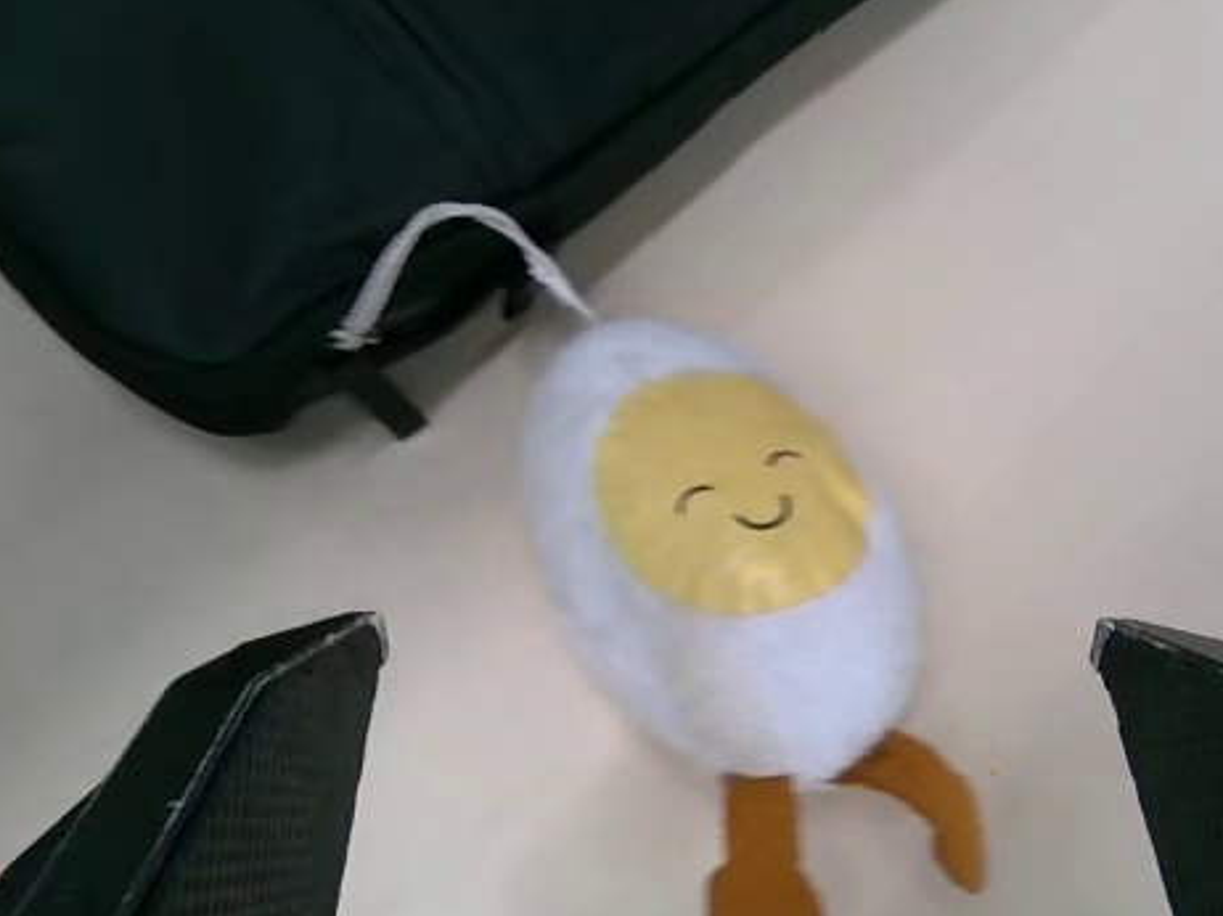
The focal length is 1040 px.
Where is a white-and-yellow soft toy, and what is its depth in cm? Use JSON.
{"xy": [724, 562], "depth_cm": 17.7}
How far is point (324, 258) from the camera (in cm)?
19.1
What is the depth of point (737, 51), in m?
0.216
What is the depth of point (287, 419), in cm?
20.1
